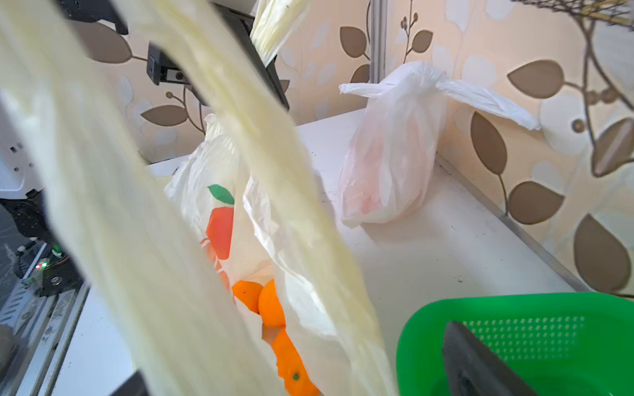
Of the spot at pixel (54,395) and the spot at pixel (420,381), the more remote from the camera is the spot at pixel (54,395).
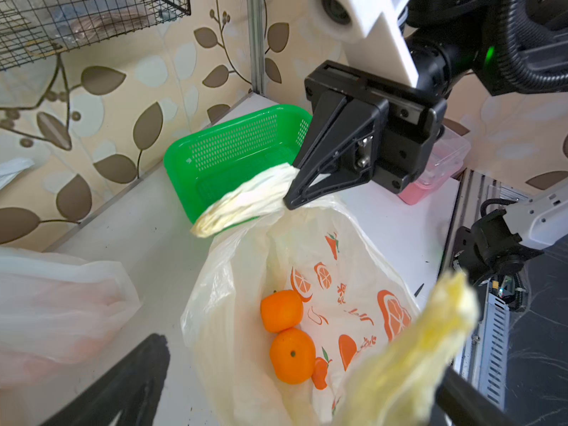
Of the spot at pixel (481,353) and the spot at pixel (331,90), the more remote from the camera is the spot at pixel (481,353).
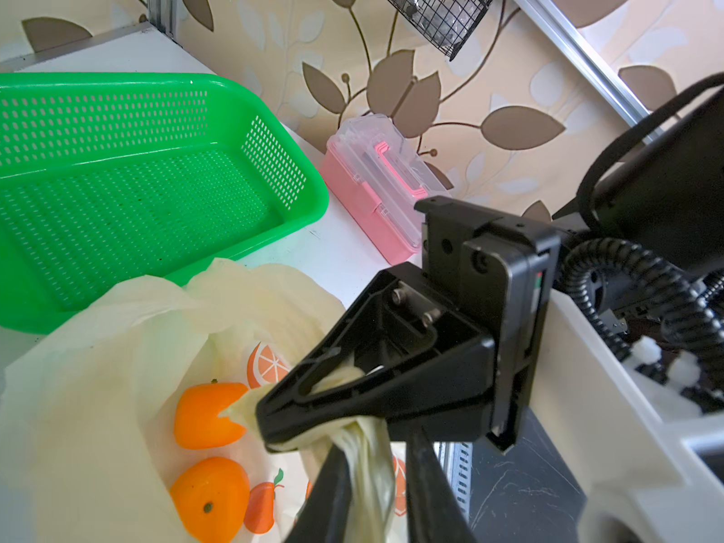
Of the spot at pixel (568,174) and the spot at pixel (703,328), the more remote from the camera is the spot at pixel (568,174).
